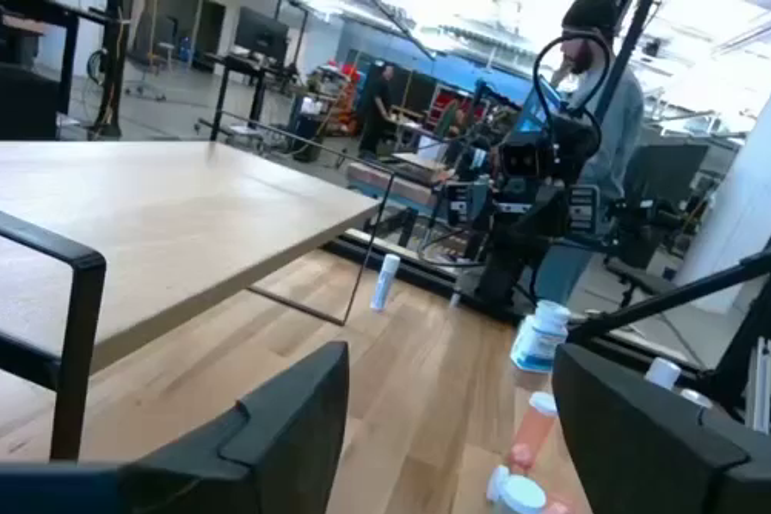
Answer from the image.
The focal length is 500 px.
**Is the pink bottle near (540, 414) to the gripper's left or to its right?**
Right, as far as I can tell.

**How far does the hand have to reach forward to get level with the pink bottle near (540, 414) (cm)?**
25.1 centimeters ahead.

